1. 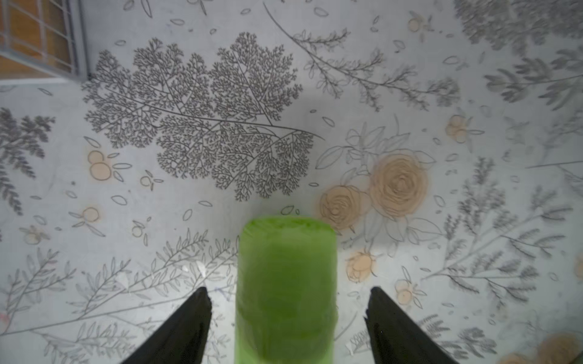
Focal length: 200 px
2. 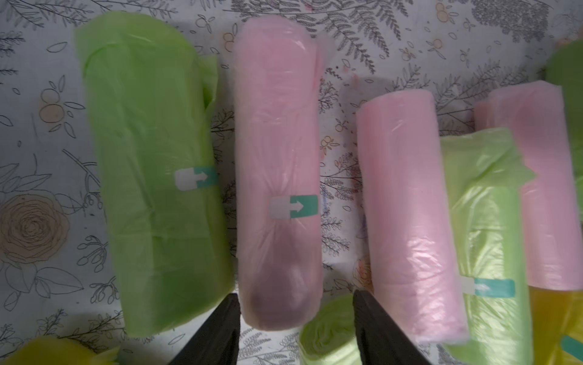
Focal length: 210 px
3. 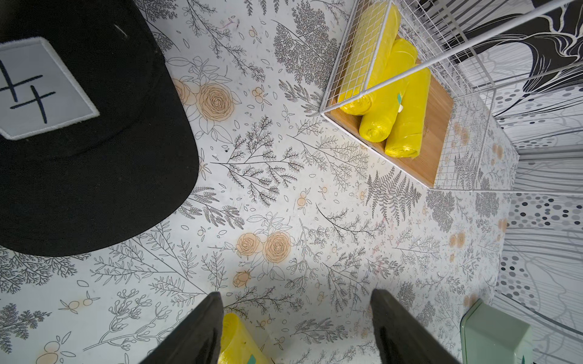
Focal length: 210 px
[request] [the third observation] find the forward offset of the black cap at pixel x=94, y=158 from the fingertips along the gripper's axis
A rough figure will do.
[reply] 9cm
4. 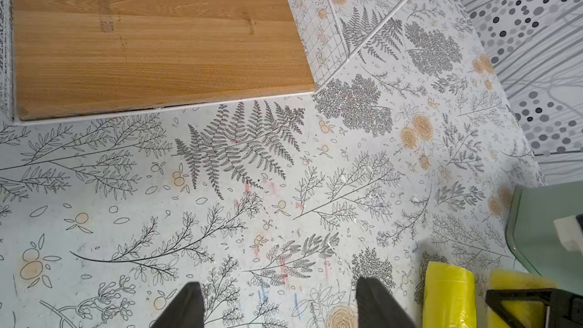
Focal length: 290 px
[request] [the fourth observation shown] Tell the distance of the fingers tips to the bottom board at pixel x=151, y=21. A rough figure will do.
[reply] 29cm
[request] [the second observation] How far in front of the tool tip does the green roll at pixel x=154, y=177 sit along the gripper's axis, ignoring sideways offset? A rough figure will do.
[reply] 2cm
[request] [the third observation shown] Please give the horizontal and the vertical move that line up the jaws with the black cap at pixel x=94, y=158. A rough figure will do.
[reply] 16cm to the left, then 3cm up
